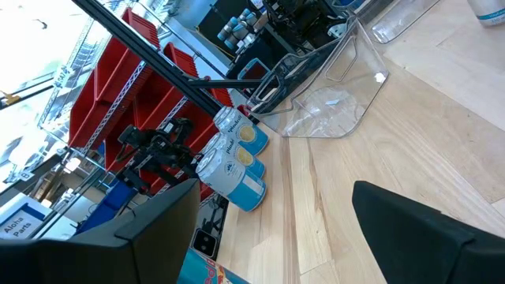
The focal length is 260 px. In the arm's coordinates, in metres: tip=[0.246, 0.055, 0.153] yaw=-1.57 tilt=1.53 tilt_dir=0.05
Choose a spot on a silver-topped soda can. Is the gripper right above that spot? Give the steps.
Silver-topped soda can: pixel (225, 174)
Where the gripper would land: below the picture
Error right in the picture: about -0.161 m
Error up in the picture: about 0.276 m
Picture right, in the arm's axes = (cos(yaw), sin(yaw)) = (cos(-1.57), sin(-1.57)) = (0.001, -1.000)
Picture up, in the arm's axes = (-sin(yaw), cos(yaw)) = (1.000, 0.001)
Move = error right * picture right + error up * picture up = -0.161 * (0.001, -1.000) + 0.276 * (1.000, 0.001) = (0.276, 0.161) m
New position = tip + move = (0.246, 0.055) + (0.276, 0.161) = (0.522, 0.216) m
Length of the move = sqrt(0.276^2 + 0.161^2) = 0.320 m
Lined up (within 0.02 m)? 0.320 >= 0.02, so no
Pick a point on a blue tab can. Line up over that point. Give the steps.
Blue tab can: pixel (222, 142)
Where the gripper would land: below the picture
Error right in the picture: about -0.151 m
Error up in the picture: about 0.351 m
Picture right, in the arm's axes = (cos(yaw), sin(yaw)) = (cos(-1.57), sin(-1.57)) = (0.001, -1.000)
Picture up, in the arm's axes = (-sin(yaw), cos(yaw)) = (1.000, 0.001)
Move = error right * picture right + error up * picture up = -0.151 * (0.001, -1.000) + 0.351 * (1.000, 0.001) = (0.351, 0.151) m
New position = tip + move = (0.246, 0.055) + (0.351, 0.151) = (0.597, 0.206) m
Length of the move = sqrt(0.351^2 + 0.151^2) = 0.382 m
Lined up already (within 0.02 m)? 0.382 >= 0.02, so no
